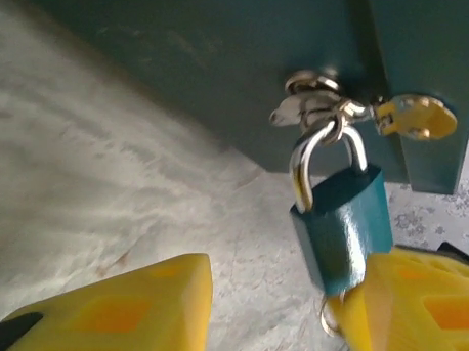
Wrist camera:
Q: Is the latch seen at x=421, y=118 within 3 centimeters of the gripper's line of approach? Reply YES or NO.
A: NO
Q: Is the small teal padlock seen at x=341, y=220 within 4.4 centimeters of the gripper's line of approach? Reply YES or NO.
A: YES
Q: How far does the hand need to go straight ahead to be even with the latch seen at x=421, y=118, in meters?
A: 0.007 meters
